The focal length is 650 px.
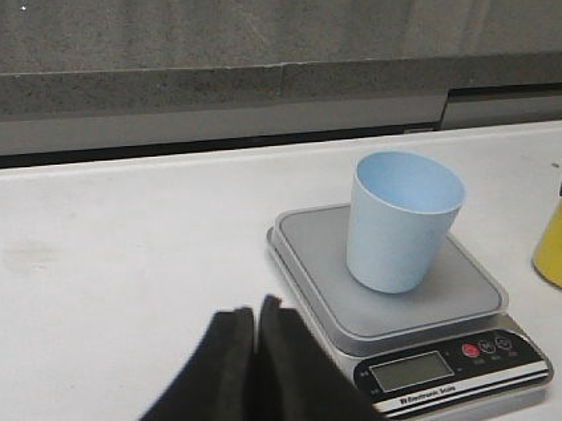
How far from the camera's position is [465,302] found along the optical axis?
480 mm

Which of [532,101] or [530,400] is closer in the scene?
[530,400]

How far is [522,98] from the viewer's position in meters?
0.805

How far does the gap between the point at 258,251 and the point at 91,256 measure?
0.138 metres

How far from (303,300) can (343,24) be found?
38.7 centimetres

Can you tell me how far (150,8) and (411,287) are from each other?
0.437m

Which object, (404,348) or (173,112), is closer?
(404,348)

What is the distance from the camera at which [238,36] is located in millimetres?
679

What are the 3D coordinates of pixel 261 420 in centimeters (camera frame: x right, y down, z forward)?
(-0.3, 3.4, 10.6)

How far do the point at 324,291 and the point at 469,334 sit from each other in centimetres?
10.8

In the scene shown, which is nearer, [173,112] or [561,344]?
[561,344]

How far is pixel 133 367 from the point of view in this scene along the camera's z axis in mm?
438

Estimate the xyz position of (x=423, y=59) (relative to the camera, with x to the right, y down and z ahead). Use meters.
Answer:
(0.150, -0.160, 0.694)

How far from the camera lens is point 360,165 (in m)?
0.451

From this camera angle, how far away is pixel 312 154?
696 millimetres

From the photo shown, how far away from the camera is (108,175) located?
0.615 meters

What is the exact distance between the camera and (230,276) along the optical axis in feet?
1.715

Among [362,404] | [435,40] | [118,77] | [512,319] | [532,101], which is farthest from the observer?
[532,101]

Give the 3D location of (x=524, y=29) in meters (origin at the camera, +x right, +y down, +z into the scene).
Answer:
(0.295, -0.220, 0.807)

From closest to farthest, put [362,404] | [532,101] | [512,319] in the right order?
[362,404] → [512,319] → [532,101]

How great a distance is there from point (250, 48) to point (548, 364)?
1.299 feet

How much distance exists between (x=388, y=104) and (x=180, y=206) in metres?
0.280

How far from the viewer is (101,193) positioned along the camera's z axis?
591 mm
